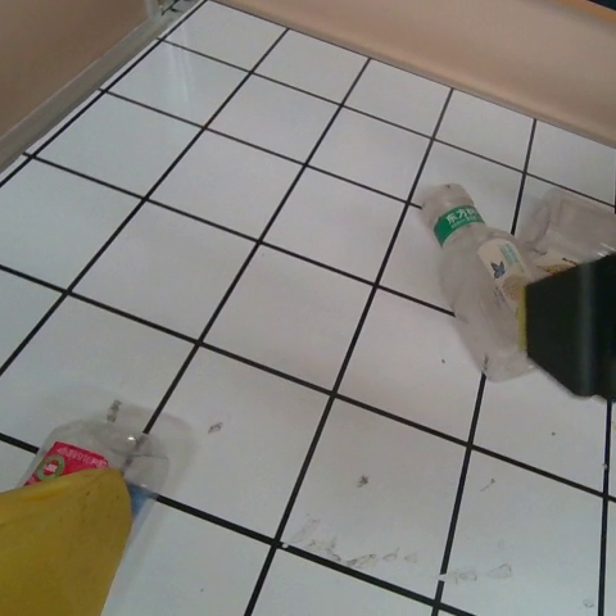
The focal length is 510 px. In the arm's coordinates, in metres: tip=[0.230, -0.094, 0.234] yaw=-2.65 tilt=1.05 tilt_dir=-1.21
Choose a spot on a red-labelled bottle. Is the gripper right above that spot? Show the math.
Red-labelled bottle: pixel (84, 456)
Spot straight below the gripper: (286, 590)
Gap right in the image ≈ -0.108 m
Gap up in the image ≈ 0.053 m
Image right, in the arm's axes = (cos(yaw), sin(yaw)) = (cos(-2.65), sin(-2.65)) = (-0.882, -0.472)
Image up, in the arm's axes = (-sin(yaw), cos(yaw)) = (0.472, -0.882)
Move = gap right × image right + gap up × image up = -0.108 × (-0.882, -0.472) + 0.053 × (0.472, -0.882) = (0.120, 0.004) m
New position = tip + move = (0.230, -0.094) + (0.120, 0.004) = (0.350, -0.090) m
Distance to move = √(0.120² + 0.004²) = 0.120 m
Lined up (within 0.02 m)? 0.120 ≥ 0.02, so no
